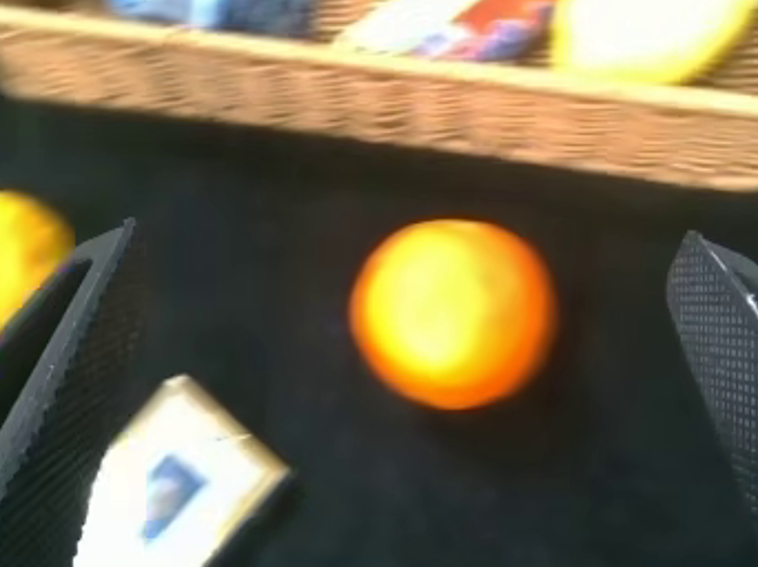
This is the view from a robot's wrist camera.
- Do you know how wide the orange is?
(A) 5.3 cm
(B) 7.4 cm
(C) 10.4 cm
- B
